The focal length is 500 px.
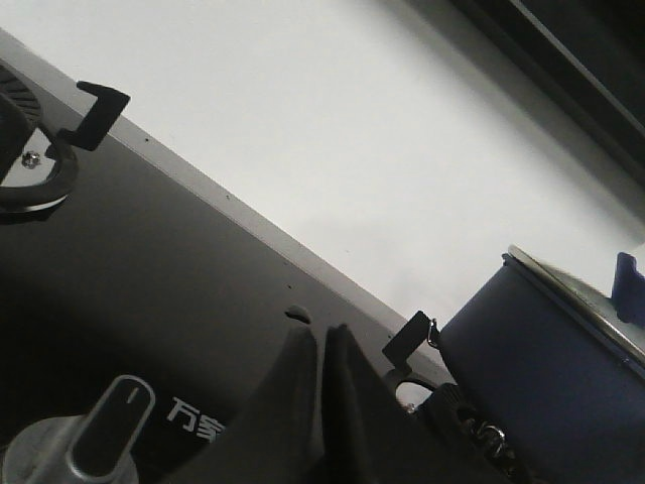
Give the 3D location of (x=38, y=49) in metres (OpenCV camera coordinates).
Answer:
(-0.284, -0.172, 0.501)

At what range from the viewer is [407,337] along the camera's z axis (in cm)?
42.0

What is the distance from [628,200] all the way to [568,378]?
419mm

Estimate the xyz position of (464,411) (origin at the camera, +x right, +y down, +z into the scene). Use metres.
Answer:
(0.100, 0.135, 0.356)

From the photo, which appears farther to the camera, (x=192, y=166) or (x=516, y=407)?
(x=192, y=166)

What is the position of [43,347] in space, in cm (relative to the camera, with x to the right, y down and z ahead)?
(-11.6, 5.2, 20.9)

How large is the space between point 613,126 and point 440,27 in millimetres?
204

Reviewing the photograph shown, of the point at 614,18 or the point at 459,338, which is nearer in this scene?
the point at 459,338

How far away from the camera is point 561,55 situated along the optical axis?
1.575 ft

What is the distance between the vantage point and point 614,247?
629 mm

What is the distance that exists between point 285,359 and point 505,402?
248mm

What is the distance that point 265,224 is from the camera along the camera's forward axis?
55.7 centimetres

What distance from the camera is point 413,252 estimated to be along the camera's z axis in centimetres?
60.9

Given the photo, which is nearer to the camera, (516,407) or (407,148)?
(516,407)

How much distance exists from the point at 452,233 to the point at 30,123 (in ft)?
1.516

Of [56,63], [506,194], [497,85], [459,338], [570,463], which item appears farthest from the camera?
[506,194]

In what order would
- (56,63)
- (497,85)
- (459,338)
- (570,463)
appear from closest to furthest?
(570,463), (459,338), (56,63), (497,85)

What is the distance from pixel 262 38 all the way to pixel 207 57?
0.061 metres

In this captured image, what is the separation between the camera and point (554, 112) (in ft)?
1.870

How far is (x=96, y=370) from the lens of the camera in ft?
0.710

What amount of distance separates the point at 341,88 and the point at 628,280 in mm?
332

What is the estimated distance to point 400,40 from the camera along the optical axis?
1.744ft

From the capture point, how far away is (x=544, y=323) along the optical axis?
299 mm
